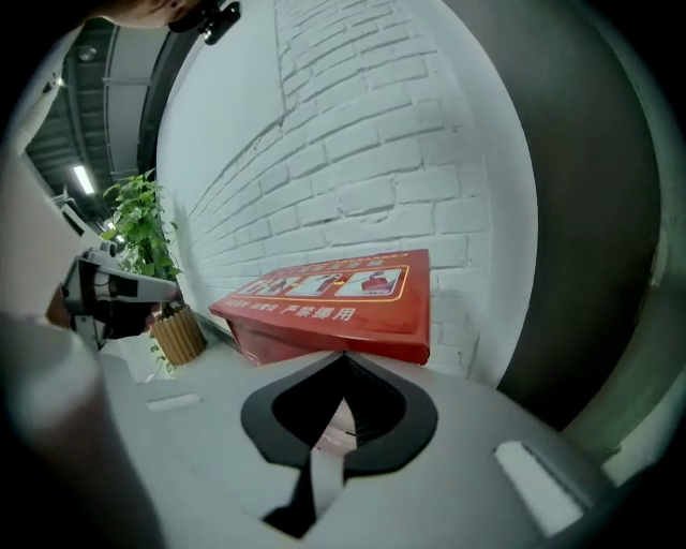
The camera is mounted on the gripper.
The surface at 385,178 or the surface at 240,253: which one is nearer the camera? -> The surface at 385,178
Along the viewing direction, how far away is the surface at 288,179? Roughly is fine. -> Approximately 362 millimeters
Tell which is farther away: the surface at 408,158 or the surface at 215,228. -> The surface at 215,228
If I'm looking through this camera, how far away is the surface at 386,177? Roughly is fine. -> Approximately 265 millimeters
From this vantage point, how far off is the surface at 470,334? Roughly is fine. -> Approximately 268 millimeters
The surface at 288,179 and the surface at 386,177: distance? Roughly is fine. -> Approximately 244 millimeters
